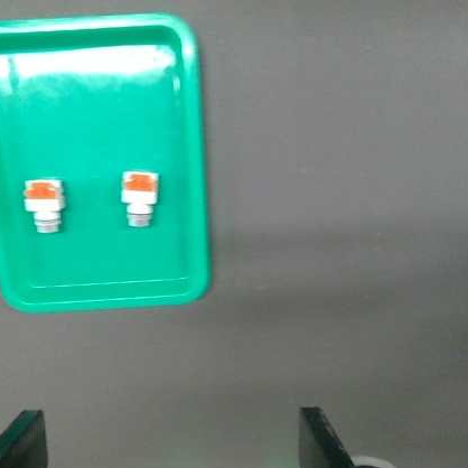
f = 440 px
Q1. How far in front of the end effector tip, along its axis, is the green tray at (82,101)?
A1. About 0.36m.

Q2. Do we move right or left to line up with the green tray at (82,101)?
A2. Hmm, left.

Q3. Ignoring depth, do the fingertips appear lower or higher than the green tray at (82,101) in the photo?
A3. In the photo, the fingertips appear lower than the green tray at (82,101).

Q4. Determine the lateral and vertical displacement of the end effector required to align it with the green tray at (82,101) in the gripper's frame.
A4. Go 0.13m to the left and 0.23m up.

